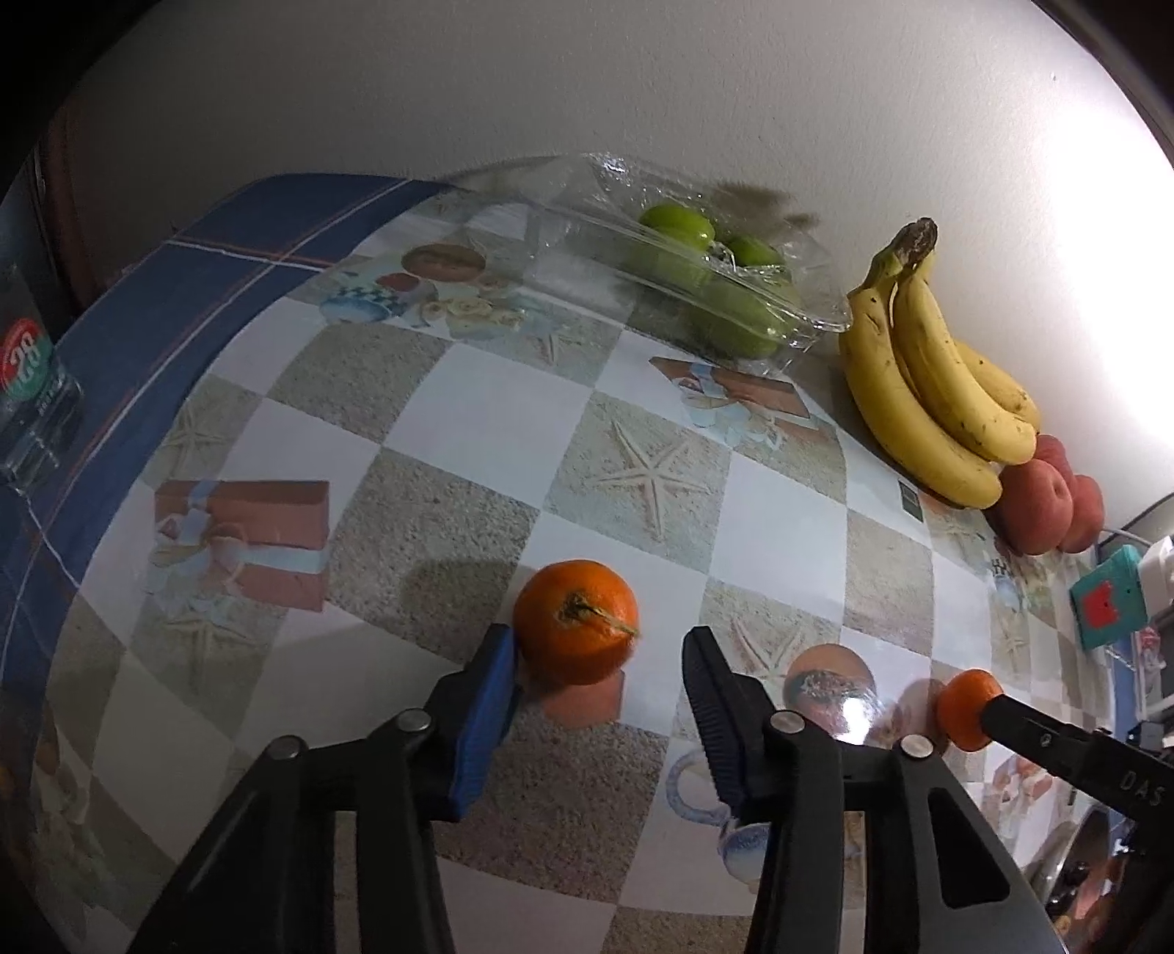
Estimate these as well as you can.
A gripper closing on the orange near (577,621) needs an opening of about 3.5 cm.
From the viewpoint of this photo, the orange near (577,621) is 11.6 cm away.
